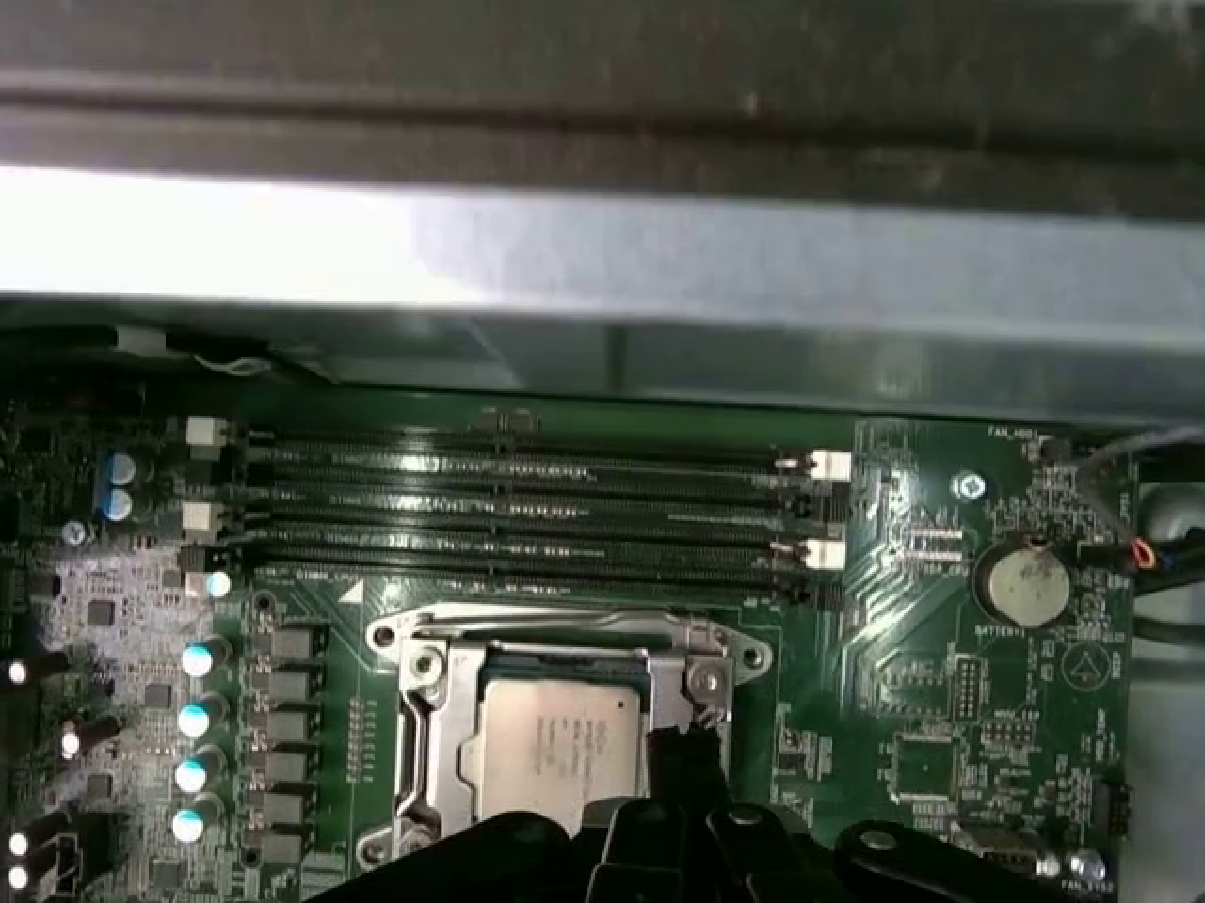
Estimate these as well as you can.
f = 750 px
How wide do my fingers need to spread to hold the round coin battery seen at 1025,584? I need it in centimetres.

2.3 centimetres

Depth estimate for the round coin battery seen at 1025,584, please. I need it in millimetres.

182 millimetres

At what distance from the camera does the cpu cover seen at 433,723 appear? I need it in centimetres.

18.5 centimetres

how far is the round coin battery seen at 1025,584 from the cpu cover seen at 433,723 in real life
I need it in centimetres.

15.0 centimetres

